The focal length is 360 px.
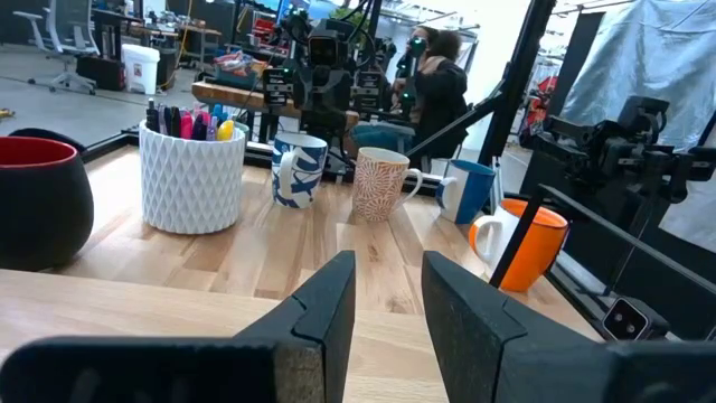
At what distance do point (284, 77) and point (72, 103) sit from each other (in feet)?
13.976

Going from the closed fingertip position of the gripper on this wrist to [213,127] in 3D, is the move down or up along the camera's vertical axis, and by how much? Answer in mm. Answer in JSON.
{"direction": "up", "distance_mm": 110}

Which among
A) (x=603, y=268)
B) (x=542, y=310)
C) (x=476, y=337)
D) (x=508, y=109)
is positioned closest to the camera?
(x=476, y=337)

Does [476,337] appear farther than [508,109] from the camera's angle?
No

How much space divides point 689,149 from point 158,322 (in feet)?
2.647

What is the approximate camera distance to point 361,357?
259 mm

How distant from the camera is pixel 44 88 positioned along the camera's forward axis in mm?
3953

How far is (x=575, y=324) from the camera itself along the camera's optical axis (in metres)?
0.436

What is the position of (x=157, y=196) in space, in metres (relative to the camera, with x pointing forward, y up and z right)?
(0.427, 0.010, -0.241)

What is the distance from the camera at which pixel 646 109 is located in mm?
654

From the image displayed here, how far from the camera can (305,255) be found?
1.516ft

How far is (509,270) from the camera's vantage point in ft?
1.537

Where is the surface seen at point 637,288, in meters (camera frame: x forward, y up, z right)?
(2.160, -0.503, 1.667)

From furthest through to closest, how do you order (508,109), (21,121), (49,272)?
(21,121), (508,109), (49,272)

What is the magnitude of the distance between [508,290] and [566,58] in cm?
258.7

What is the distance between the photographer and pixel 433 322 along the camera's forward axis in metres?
0.093

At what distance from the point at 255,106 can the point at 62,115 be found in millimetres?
2783

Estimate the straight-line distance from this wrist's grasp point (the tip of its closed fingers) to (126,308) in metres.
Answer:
0.236

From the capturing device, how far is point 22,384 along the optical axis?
3.5 cm

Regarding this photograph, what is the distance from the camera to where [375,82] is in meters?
0.594

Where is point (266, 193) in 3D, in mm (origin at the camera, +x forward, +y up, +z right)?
(625, 20, -161)

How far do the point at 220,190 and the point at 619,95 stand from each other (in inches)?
95.07

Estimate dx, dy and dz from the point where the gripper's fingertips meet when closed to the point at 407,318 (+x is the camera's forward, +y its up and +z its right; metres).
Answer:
(0.201, -0.079, 0.030)

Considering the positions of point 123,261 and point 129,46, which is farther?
point 129,46

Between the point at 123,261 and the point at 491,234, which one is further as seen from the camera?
the point at 491,234

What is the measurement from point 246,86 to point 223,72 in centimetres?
13.8

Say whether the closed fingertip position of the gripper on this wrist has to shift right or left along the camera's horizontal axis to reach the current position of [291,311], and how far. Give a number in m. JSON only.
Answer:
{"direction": "left", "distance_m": 0.023}
